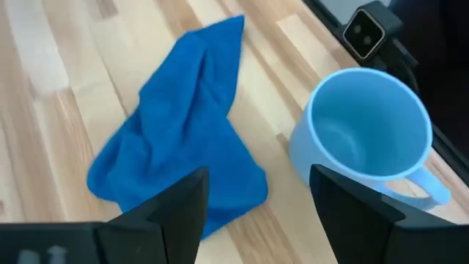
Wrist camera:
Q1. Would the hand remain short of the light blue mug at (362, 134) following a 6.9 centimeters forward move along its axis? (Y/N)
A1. Y

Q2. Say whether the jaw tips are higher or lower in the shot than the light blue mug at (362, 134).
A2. lower

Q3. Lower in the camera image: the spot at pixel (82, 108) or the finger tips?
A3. the finger tips

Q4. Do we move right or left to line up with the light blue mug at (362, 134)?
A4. right

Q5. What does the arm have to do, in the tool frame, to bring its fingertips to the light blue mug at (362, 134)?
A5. 11.4 centimeters right / 2.5 centimeters down / 12.4 centimeters forward

